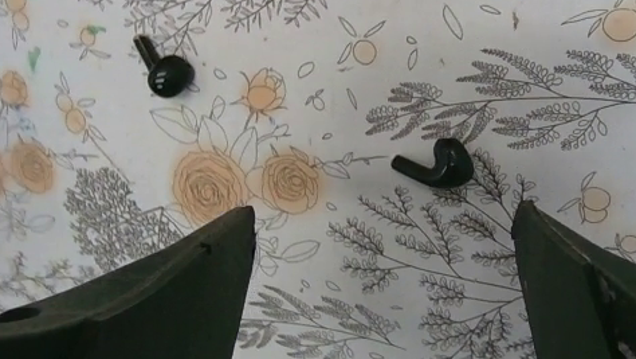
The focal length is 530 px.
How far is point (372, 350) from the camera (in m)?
0.232
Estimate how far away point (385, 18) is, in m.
0.192
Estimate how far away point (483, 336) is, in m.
0.214
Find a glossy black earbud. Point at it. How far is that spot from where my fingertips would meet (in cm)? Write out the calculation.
Where the fingertips would meet: at (384, 220), depth ≈ 14.9 cm
Glossy black earbud: at (452, 170), depth ≈ 19.3 cm
Forward = object depth − fingertip depth = 19.3 − 14.9 = 4.4 cm
Right of the fingertips ≈ 2.4 cm
Down from the fingertips ≈ -1.3 cm
Straight-line distance = √(forward² + right² + down²) = √(4.4² + 2.4² + (-1.3)²) = 5.2 cm
